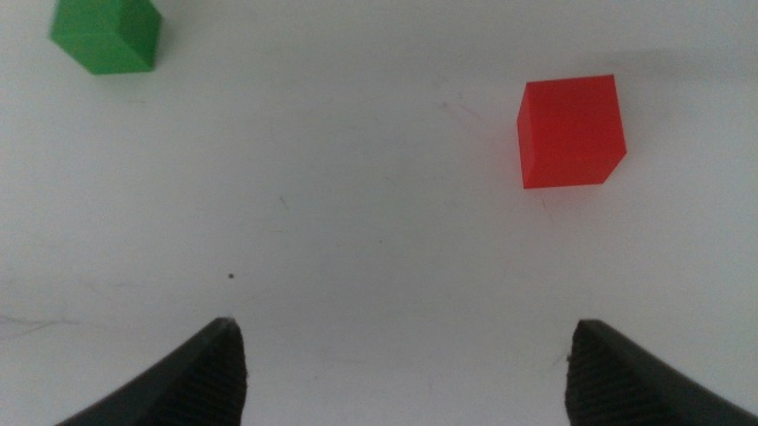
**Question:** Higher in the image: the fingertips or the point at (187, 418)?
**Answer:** the fingertips

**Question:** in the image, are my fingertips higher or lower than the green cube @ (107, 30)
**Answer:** lower

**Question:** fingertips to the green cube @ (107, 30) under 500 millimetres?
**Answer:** yes

